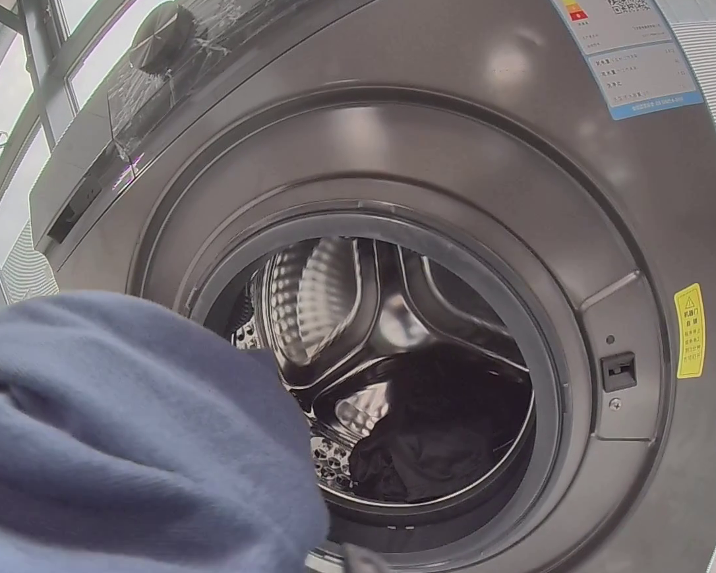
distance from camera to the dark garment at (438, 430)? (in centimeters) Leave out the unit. 35.8
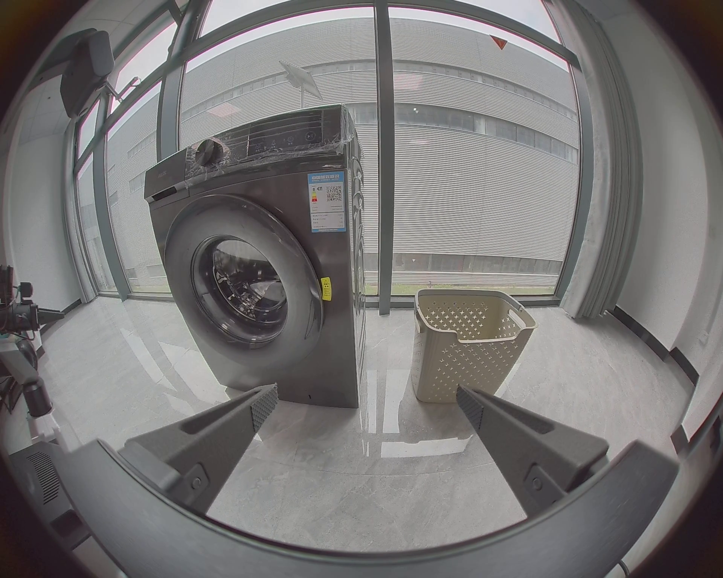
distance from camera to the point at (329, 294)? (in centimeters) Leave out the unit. 41.7
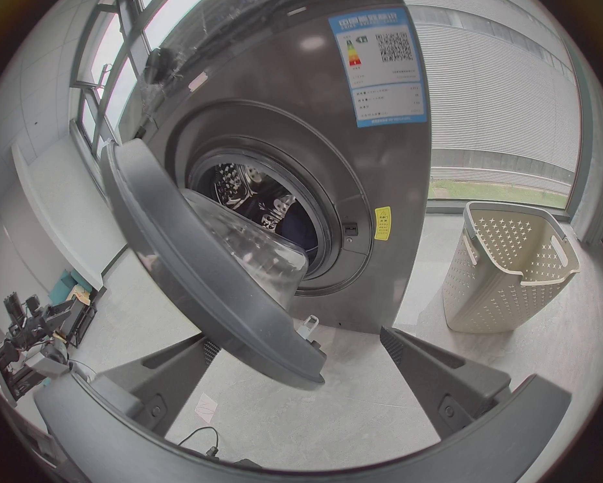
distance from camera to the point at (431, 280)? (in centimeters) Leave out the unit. 57.0
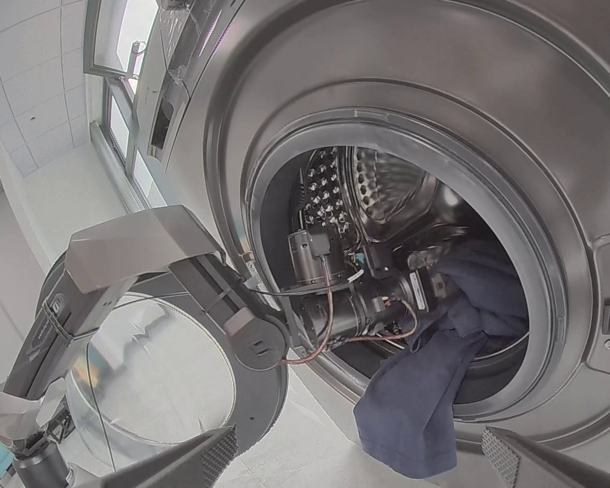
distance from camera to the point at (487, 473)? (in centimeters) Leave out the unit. 21.4
